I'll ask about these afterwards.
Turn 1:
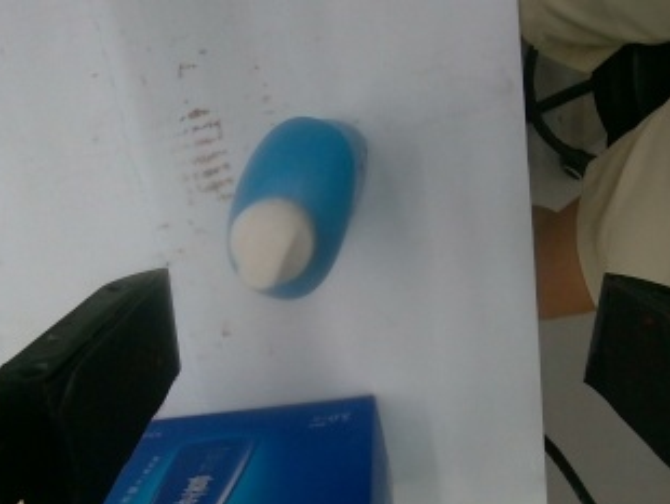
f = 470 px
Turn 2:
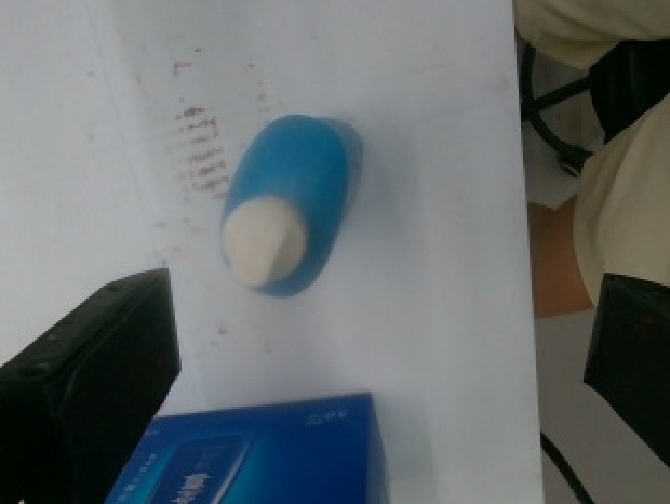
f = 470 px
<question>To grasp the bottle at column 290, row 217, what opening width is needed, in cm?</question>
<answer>5.1</answer>
